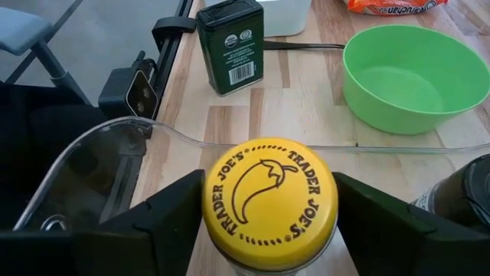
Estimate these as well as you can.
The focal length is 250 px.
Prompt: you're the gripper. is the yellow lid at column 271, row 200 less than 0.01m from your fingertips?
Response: No.

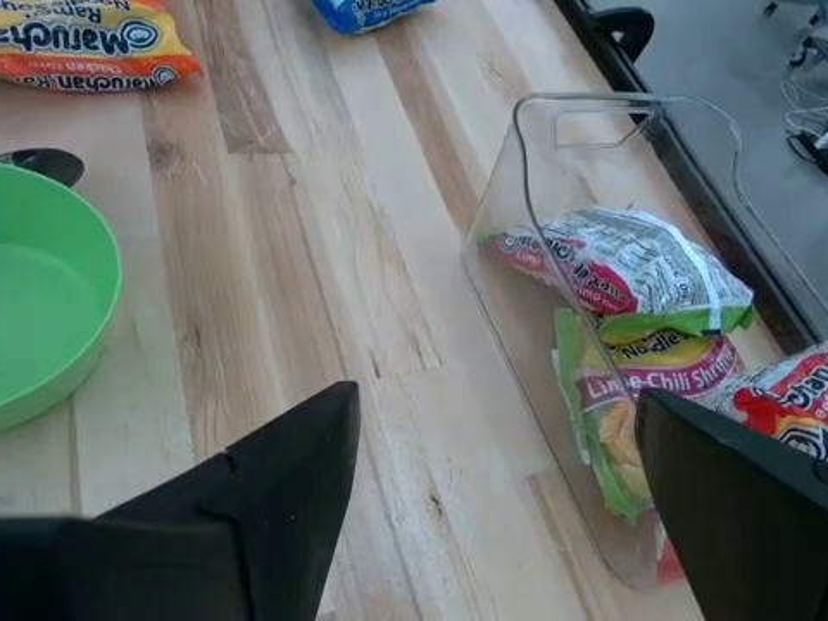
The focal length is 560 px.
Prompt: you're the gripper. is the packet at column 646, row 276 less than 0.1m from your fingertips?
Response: No.

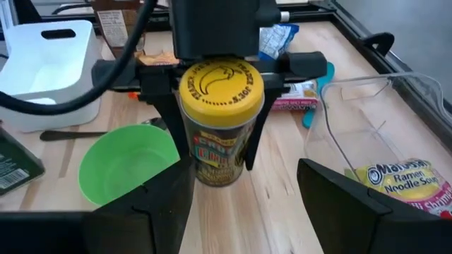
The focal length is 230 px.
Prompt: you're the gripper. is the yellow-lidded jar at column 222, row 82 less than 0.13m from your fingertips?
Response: Yes.

